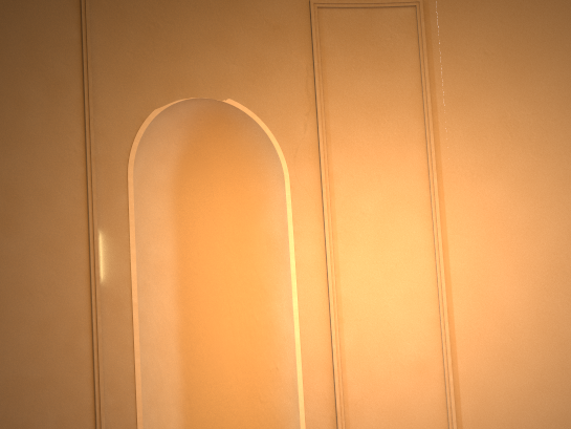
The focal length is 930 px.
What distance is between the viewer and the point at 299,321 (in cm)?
541

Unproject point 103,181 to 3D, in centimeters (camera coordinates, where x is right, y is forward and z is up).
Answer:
(-98, 516, 17)

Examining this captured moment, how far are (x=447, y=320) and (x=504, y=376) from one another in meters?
0.47

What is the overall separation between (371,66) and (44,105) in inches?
77.3

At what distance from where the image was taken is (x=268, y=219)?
5714 millimetres

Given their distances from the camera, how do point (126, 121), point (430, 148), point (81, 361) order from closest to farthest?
point (81, 361), point (126, 121), point (430, 148)

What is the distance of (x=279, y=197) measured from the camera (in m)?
5.64

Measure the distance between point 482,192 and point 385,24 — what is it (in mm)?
1210

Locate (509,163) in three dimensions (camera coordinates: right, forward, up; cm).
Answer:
(136, 561, 31)

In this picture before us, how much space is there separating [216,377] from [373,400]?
98cm

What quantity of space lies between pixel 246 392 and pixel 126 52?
6.89ft

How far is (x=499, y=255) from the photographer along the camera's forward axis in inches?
217

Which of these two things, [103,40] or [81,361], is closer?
[81,361]

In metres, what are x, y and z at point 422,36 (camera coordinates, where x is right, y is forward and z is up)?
(0.85, 5.80, 1.10)

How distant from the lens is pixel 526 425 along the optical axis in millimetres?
5310

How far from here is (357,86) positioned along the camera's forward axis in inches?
227

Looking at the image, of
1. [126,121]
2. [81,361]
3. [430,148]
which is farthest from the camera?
[430,148]

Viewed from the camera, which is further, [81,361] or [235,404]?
[235,404]

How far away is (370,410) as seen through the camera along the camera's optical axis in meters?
5.37

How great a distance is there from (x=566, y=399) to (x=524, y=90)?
1.88 metres

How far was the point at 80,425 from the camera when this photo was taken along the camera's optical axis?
482cm

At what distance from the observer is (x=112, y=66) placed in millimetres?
5328

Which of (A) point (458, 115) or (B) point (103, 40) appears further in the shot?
(A) point (458, 115)
